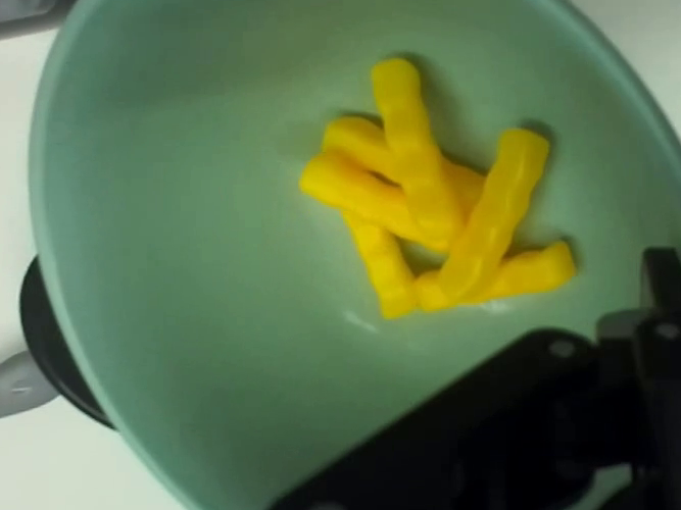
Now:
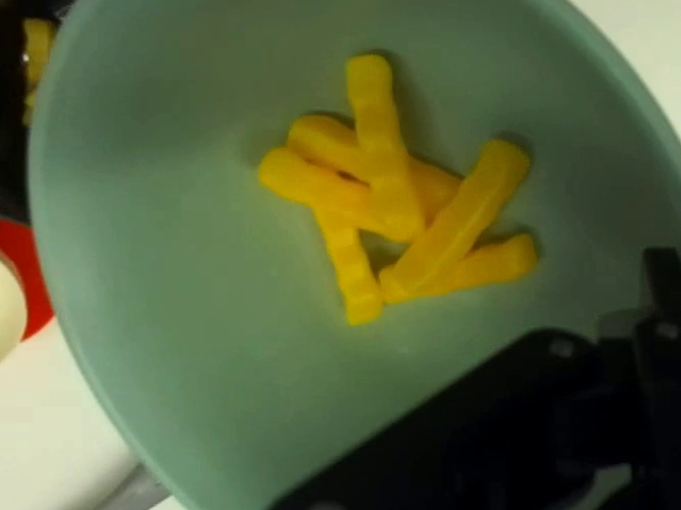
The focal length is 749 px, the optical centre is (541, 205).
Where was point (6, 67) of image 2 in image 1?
out of view
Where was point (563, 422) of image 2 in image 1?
on the gripper
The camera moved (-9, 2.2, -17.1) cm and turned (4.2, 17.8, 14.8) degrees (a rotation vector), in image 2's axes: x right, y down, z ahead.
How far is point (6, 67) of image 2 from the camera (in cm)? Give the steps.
Same point in image 1: out of view, so can't triangulate
Depth ≈ 33.5 cm
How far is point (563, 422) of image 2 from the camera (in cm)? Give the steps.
Same point in image 1: it moves with the camera, so can't triangulate
Depth ≈ 11.8 cm
